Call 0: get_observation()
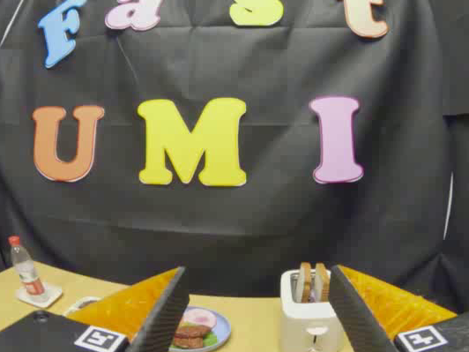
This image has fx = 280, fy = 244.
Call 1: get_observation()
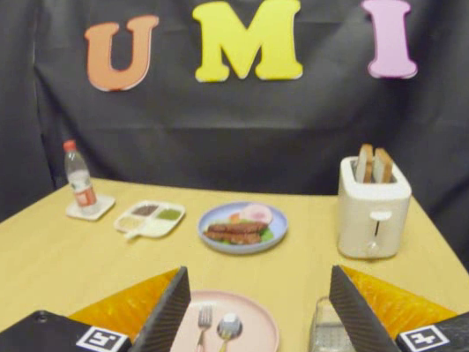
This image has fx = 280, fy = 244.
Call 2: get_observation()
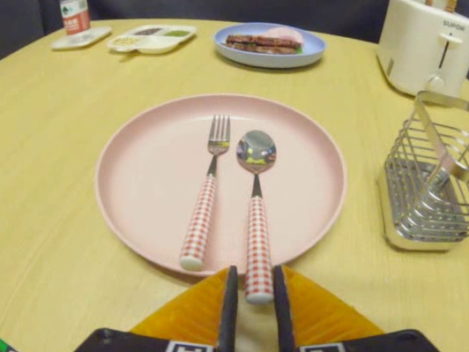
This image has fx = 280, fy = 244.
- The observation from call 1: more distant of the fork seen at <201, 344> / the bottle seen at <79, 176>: bottle
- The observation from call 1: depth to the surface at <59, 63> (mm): 880
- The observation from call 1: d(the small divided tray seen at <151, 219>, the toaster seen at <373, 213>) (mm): 497
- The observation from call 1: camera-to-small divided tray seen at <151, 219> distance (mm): 671
